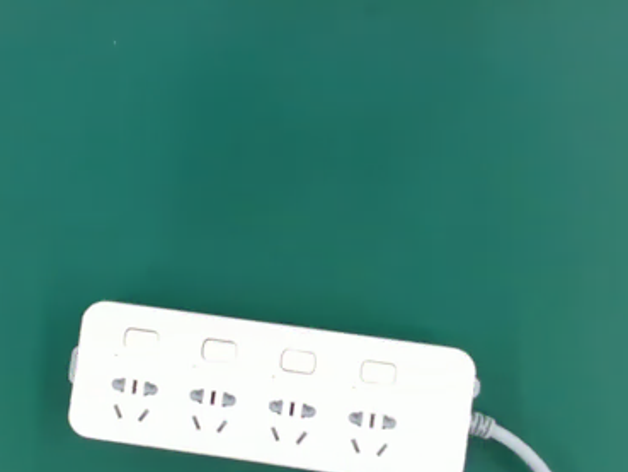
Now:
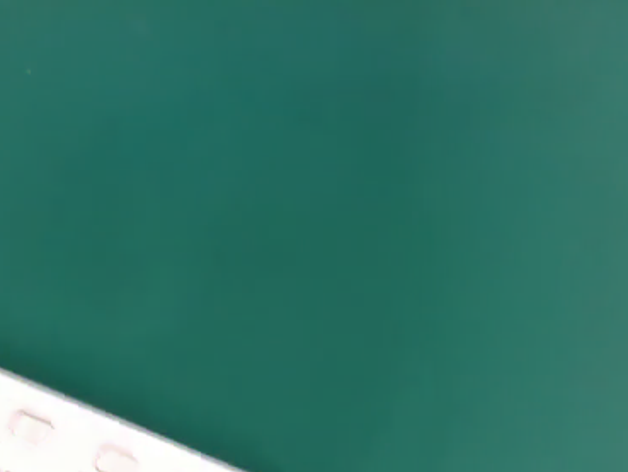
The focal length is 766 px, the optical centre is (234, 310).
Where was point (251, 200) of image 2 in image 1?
[338, 117]
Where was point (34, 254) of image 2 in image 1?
[171, 213]
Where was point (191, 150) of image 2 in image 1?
[276, 89]
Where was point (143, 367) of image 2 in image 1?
[287, 281]
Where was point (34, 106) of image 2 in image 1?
[135, 88]
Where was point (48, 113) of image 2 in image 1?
[147, 91]
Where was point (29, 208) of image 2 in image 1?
[156, 176]
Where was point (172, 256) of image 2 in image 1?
[285, 183]
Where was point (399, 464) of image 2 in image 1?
[523, 304]
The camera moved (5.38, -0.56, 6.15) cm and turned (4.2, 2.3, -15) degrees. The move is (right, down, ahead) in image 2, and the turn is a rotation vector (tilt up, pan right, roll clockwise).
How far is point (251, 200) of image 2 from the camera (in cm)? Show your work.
Same point in image 1: (338, 117)
Lens distortion: small
Corrected for the turn = (338, 117) rotated by (-4.2, -2.3, 15) degrees = (344, 205)
Shift in x = 344 - 251 = 93 px
Pixels from centre = 344 - 234 = 110 px
Depth = (focal length · move right - pixels from centre · move ahead) / shift = (766 · 5.38 - 110 · 6.15) / 93 = (4121.08 - 676.5) / 93 = 3444.58 / 93 = 37.0 cm
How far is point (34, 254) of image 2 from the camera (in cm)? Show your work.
Same point in image 1: (171, 213)
Lens distortion: small
Corrected for the turn = (171, 213) rotated by (-4.2, -2.3, 15) degrees = (161, 252)
Shift in x = 161 - 34 = 127 px
Pixels from centre = 161 - 234 = -73 px
Depth = (focal length · move right - pixels from centre · move ahead) / shift = (766 · 5.38 - (-73) · 6.15) / 127 = (4121.08 - (-448.95)) / 127 = 4570.03 / 127 = 36.0 cm
